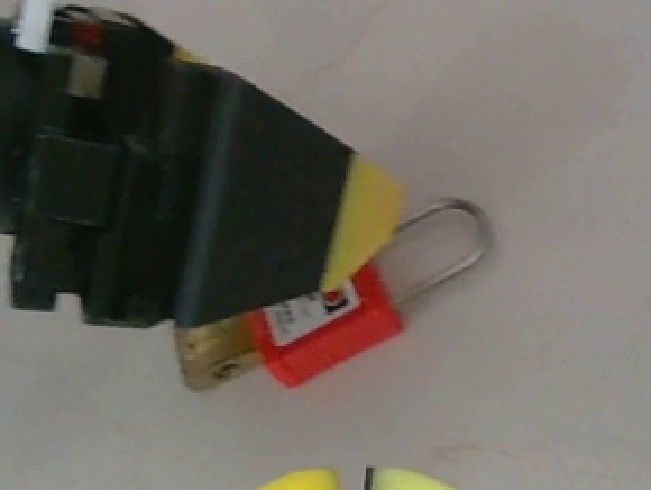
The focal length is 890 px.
What depth does the camera see the surface at 328,228 at in millimeters?
Answer: 217 millimeters
How far does the camera sit from the surface at 409,241 in millimeters?
Answer: 311 millimeters
Give me the depth of the surface at 405,268. (Unit: millimeters)
Answer: 307 millimeters
